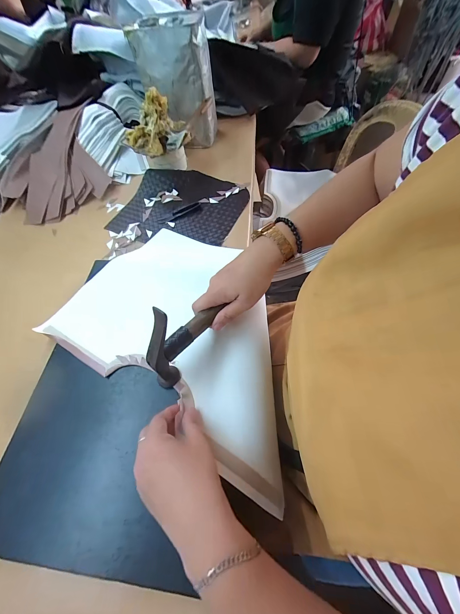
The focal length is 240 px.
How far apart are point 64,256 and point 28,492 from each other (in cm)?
43.1

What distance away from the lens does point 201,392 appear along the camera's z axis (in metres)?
0.324

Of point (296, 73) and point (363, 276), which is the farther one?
point (296, 73)

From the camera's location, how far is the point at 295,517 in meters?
0.342

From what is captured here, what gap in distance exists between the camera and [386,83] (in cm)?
171.8

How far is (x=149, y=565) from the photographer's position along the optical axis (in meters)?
0.244

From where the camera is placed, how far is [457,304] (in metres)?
0.131

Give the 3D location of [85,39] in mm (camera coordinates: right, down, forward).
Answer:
(-376, -698, 634)

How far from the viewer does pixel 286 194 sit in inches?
32.29

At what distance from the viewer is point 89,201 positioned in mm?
577

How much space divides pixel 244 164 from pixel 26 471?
0.759 meters

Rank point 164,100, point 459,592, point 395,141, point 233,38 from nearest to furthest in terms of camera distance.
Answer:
point 459,592
point 395,141
point 164,100
point 233,38

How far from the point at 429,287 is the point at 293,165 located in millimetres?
1515

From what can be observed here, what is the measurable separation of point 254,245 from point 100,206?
450 mm

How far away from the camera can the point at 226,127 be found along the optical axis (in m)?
0.684

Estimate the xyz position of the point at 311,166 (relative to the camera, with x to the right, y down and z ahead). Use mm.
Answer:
(492, -853, 1475)

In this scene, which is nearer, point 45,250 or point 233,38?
point 45,250

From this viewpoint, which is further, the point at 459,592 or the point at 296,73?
the point at 296,73

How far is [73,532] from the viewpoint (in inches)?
10.20

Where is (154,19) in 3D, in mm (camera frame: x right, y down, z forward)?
(-153, -584, 495)

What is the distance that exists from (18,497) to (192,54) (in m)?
0.781

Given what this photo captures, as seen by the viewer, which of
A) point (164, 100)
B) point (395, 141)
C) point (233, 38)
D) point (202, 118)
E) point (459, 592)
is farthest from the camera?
point (233, 38)

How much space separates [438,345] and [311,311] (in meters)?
0.104
